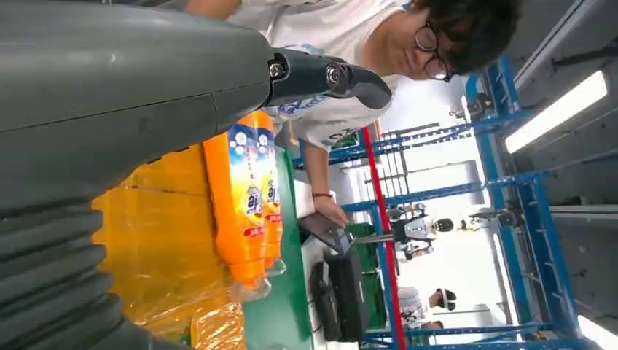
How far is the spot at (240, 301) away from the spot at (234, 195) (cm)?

about 16.8 centimeters

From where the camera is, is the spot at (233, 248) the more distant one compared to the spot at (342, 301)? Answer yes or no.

no

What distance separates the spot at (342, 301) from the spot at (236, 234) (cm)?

about 60.6 centimeters

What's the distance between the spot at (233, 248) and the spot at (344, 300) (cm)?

about 59.4 centimeters

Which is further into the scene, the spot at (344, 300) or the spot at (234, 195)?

the spot at (344, 300)

